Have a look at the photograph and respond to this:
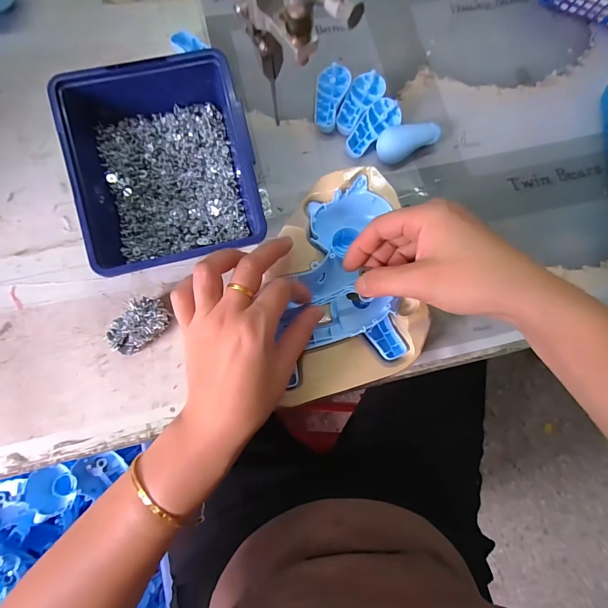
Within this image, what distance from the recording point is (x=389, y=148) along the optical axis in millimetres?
353

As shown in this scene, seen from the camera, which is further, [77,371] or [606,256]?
[606,256]

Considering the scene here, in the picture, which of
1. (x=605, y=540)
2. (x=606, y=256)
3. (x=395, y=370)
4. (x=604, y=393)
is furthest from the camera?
(x=605, y=540)

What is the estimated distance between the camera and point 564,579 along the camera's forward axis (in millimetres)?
944

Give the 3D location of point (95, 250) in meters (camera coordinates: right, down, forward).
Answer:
(-0.167, -0.043, 0.281)

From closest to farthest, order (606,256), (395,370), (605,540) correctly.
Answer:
(395,370)
(606,256)
(605,540)

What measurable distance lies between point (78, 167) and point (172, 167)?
76 mm

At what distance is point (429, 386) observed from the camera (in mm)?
491

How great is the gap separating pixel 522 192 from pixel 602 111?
12.5 cm

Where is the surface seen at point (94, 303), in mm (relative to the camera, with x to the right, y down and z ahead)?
(-195, 0, 326)

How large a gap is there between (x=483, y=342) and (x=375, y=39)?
1.147 feet

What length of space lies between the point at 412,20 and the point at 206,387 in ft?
1.468

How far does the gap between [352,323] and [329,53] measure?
305 mm

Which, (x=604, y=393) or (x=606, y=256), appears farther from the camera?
(x=606, y=256)

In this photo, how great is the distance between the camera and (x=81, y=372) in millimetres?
318

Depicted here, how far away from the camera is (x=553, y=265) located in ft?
1.164

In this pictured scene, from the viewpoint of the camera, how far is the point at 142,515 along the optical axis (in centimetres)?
22.0

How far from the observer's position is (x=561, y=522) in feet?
3.254

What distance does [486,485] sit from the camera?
999mm

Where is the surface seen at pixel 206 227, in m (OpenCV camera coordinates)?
(-0.092, -0.072, 0.330)

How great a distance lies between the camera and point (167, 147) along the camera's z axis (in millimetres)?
323

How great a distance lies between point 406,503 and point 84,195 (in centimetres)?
50.5

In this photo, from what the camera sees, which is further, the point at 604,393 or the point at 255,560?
the point at 255,560
